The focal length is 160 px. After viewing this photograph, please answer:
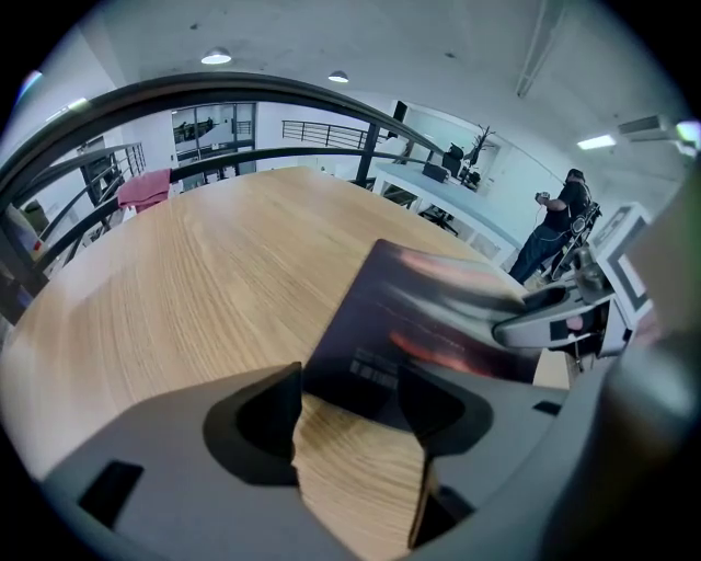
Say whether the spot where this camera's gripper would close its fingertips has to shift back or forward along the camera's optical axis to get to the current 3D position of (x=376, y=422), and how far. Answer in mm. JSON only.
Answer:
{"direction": "back", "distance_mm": 24}

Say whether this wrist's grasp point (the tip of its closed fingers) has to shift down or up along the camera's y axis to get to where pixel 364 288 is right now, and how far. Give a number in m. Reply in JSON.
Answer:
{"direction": "up", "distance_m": 0.046}

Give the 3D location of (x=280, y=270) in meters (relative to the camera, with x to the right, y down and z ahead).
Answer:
(-0.068, -0.011, 0.155)

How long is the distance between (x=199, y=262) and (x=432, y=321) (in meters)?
0.242

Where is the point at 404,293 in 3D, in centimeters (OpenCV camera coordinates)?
(5.7, 1.3, 16.7)

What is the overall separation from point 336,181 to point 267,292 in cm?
36.7

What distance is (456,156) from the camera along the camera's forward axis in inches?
60.35

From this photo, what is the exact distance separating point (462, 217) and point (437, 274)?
25.36 inches

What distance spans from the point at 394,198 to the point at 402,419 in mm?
1602

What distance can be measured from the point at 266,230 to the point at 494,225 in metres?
0.864

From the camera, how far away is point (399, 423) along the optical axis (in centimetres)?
8.7

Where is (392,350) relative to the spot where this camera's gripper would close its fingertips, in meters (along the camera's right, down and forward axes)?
(0.023, -0.003, 0.002)

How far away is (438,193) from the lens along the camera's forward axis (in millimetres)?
661

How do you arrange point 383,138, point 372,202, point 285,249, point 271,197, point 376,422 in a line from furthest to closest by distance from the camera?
1. point 383,138
2. point 372,202
3. point 271,197
4. point 285,249
5. point 376,422

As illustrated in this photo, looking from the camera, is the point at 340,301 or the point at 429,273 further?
the point at 429,273

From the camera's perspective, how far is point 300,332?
11.9 centimetres

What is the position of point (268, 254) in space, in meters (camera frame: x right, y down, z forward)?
(-0.087, -0.028, 0.165)

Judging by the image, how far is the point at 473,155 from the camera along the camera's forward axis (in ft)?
5.733

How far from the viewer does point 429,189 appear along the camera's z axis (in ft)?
2.204

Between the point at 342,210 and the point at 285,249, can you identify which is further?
the point at 342,210

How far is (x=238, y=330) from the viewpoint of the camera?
0.107m

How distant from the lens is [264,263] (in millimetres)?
156

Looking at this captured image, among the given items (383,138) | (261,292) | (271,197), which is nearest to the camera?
(261,292)

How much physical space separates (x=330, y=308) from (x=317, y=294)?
0.72 inches

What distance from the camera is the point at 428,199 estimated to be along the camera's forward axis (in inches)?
27.04

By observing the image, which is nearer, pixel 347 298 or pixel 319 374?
pixel 319 374

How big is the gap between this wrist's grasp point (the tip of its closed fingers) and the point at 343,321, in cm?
3.3
